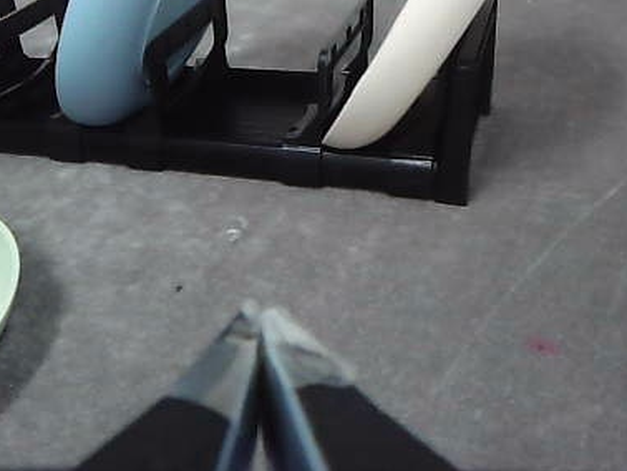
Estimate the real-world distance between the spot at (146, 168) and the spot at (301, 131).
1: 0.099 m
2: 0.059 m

1: 0.099 m

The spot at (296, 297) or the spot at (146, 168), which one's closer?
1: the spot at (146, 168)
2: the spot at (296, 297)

2: the spot at (296, 297)

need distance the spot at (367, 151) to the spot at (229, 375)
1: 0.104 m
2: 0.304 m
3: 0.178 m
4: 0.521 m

2: 0.304 m

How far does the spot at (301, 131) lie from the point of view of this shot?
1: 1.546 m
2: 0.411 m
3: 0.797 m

2: 0.411 m

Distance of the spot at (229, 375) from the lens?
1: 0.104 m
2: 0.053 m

1: 0.104 m

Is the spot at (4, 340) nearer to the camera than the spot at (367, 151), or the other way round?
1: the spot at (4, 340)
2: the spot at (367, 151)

1: the spot at (4, 340)

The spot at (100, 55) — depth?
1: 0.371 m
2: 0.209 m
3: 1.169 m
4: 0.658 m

1: 0.371 m

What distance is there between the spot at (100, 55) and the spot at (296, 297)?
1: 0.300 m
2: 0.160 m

2: 0.160 m

